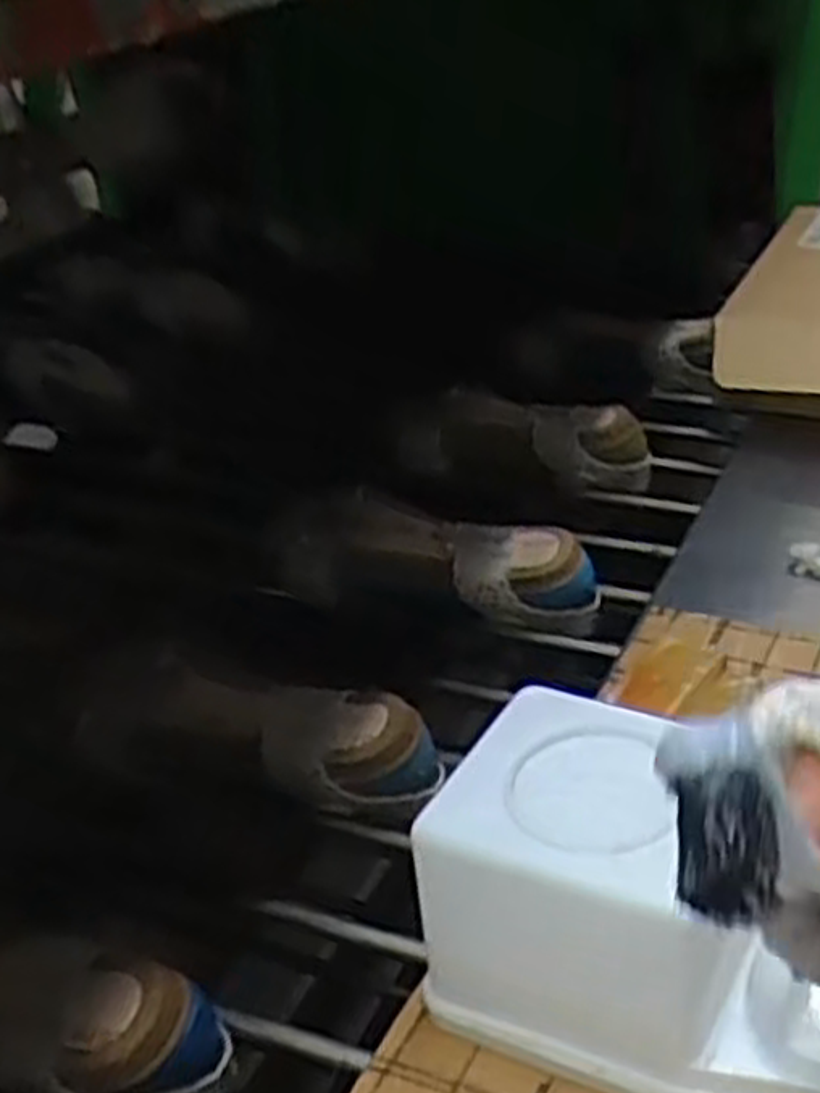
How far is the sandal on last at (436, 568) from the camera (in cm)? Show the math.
Opposite edges: (274, 540), (596, 576)
Physical size: about 21.8 cm
Size in pixels = sqrt((596 - 274)^2 + (576 - 540)^2) = 324 px
Focal length: about 1210 px
Depth = focal length * physical size / size in pixels = 1210 * 21.8 / 324 = 81.4 cm
